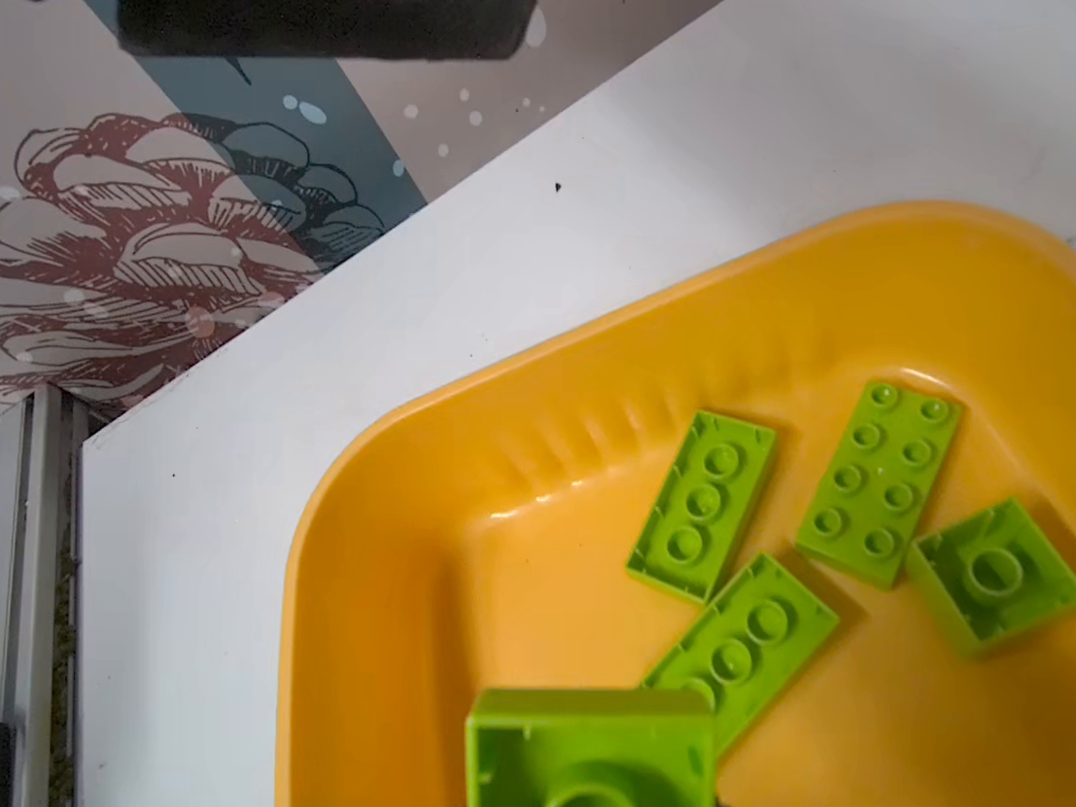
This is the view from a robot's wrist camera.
With columns numbered from the right edge, is the column shift that would bring the mustard yellow plastic tub at column 940, row 787 to the centre positive or negative?

positive

To put the small green brick at column 888, row 459 on the opposite side of the lime green lego at column 590, row 771 in the camera's view, should it be moved left or right?

left

Which way does the small green brick at column 888, row 459 travel if it's shoved outward, away from the photo's middle, right or left?

right

If the camera faces along -z, as in OpenGL, which would have the smaller z coordinate, the small green brick at column 888, row 459 or the lime green lego at column 590, row 771?

the small green brick

Which way should the mustard yellow plastic tub at column 940, row 787 slide to reach the farther side edge of the photo, left or right?

left

